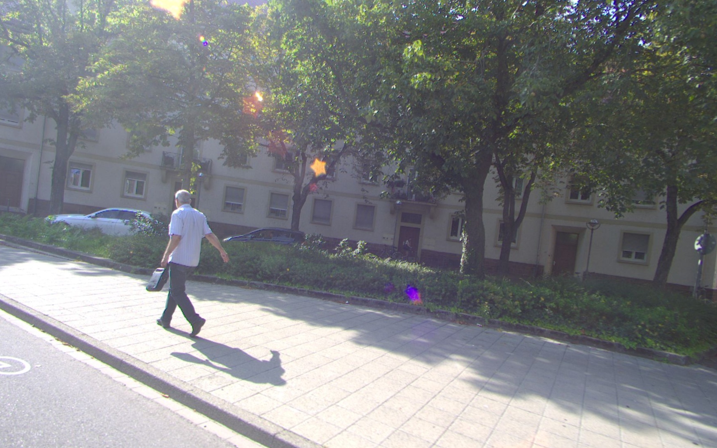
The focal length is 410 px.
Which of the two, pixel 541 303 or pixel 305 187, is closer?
pixel 541 303

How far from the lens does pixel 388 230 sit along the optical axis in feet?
90.8

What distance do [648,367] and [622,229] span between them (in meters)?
21.0

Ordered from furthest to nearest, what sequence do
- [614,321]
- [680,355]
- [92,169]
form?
[92,169]
[614,321]
[680,355]

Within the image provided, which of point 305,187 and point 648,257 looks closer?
point 648,257

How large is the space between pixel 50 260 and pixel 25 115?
64.6ft

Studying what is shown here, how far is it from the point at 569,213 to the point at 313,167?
53.8 feet

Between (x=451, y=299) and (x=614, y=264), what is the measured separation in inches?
804

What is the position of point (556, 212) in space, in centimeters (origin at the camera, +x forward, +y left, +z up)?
(2506, -1203, 68)

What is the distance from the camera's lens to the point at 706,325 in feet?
26.4

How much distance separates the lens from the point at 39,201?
23.6 metres

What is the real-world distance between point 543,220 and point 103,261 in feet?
77.3

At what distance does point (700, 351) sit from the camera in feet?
22.0

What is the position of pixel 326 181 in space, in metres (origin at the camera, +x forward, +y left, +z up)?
(28.01, 2.21, 2.81)

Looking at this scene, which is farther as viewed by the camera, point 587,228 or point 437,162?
point 587,228

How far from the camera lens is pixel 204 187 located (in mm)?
26954

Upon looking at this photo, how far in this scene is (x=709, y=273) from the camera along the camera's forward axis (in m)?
21.4

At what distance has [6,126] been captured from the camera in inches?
897

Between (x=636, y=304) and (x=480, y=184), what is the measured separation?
529 centimetres

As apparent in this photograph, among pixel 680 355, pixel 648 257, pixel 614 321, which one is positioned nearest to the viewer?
pixel 680 355

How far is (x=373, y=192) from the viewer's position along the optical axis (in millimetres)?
27884

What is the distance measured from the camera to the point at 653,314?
284 inches

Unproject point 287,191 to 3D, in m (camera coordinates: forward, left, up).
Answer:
(27.89, 4.91, 2.15)
